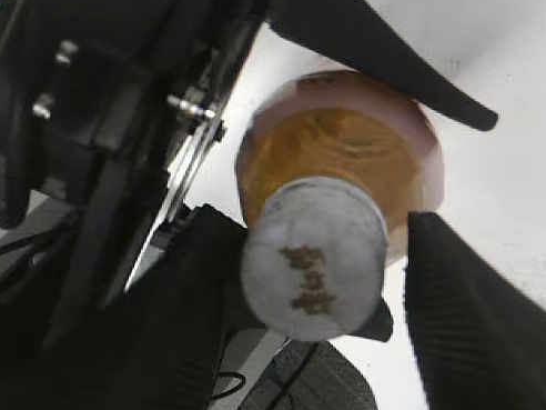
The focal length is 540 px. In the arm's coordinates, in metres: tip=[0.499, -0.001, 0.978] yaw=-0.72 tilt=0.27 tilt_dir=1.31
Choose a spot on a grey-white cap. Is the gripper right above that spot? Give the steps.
Grey-white cap: at (316, 241)
Spot straight below the gripper: (315, 257)
Error right in the image ≈ 0.001 m
Error up in the image ≈ 0.009 m
Image right, in the arm's axes = (cos(yaw), sin(yaw)) = (cos(-0.72), sin(-0.72)) = (0.752, -0.659)
Image up, in the arm's axes = (-sin(yaw), cos(yaw)) = (0.659, 0.752)
Move = error right × image right + error up × image up = 0.001 × (0.752, -0.659) + 0.009 × (0.659, 0.752) = (0.007, 0.006) m
New position = tip + move = (0.499, -0.001) + (0.007, 0.006) = (0.506, 0.005) m
Length of the move = √(0.007² + 0.006²) = 0.009 m
Lined up (within 0.02 m)? 0.009 < 0.02, so yes
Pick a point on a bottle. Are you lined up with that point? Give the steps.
Bottle: at (339, 157)
Spot straight below the gripper: (315, 257)
Error right in the image ≈ 0.003 m
Error up in the image ≈ 0.018 m
Image right, in the arm's axes = (cos(yaw), sin(yaw)) = (cos(-0.72), sin(-0.72)) = (0.752, -0.659)
Image up, in the arm's axes = (-sin(yaw), cos(yaw)) = (0.659, 0.752)
Move = error right × image right + error up × image up = 0.003 × (0.752, -0.659) + 0.018 × (0.659, 0.752) = (0.014, 0.012) m
New position = tip + move = (0.499, -0.001) + (0.014, 0.012) = (0.513, 0.011) m
Length of the move = √(0.014² + 0.012²) = 0.018 m
Lined up (within 0.02 m)? 0.018 < 0.02, so yes
